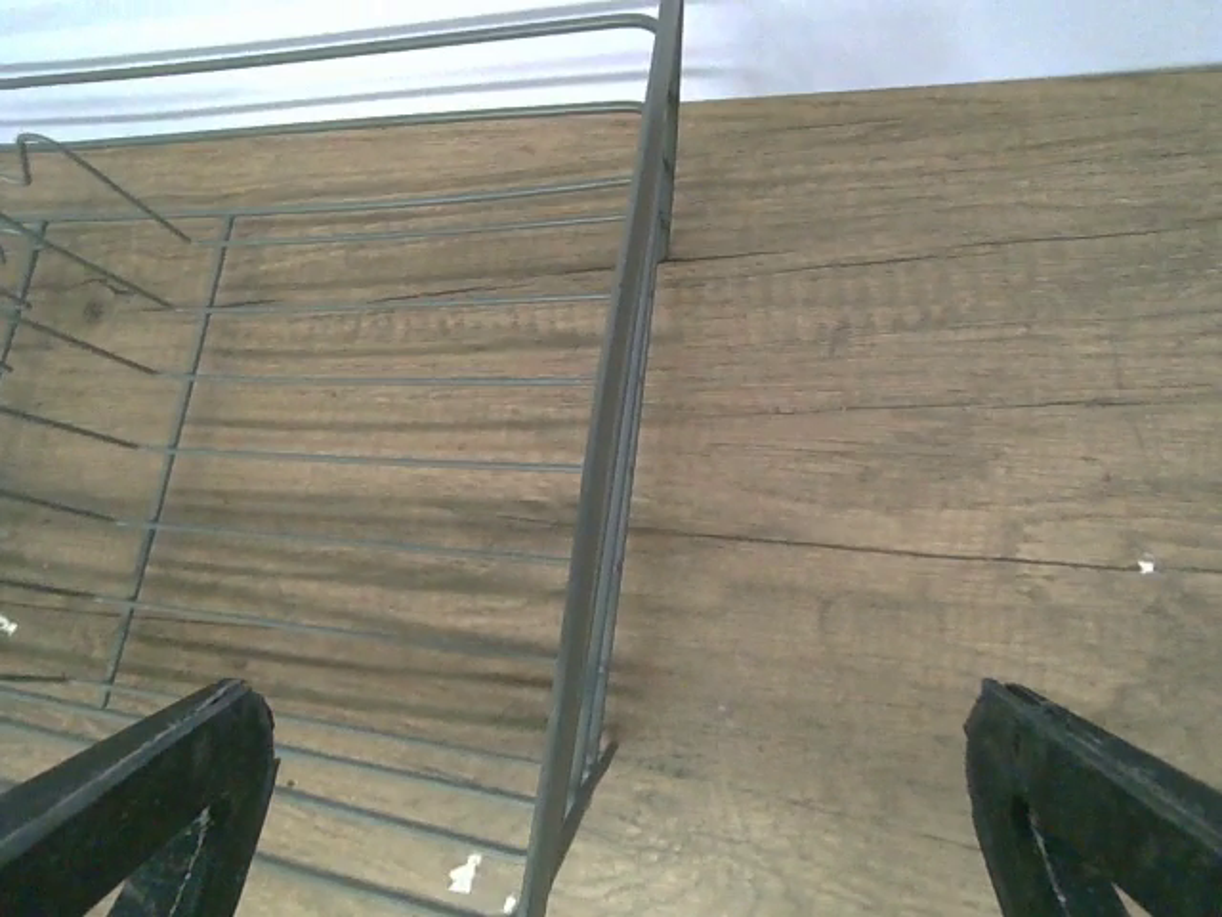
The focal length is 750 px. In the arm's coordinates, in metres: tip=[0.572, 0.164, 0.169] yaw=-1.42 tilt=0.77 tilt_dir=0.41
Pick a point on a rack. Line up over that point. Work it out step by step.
Rack: at (159, 344)
Where the gripper would land: (735, 707)
Gap right in the image ≈ -0.248 m
Gap up in the image ≈ 0.151 m
Image right, in the arm's axes = (cos(yaw), sin(yaw)) = (cos(-1.42), sin(-1.42)) = (0.150, -0.989)
Image up, in the arm's axes = (-sin(yaw), cos(yaw)) = (0.989, 0.150)
Move = gap right × image right + gap up × image up = -0.248 × (0.150, -0.989) + 0.151 × (0.989, 0.150) = (0.112, 0.268) m
New position = tip + move = (0.572, 0.164) + (0.112, 0.268) = (0.684, 0.432) m
Length of the move = √(0.112² + 0.268²) = 0.290 m
Lined up before moving (within 0.02 m)? 0.290 ≥ 0.02, so no
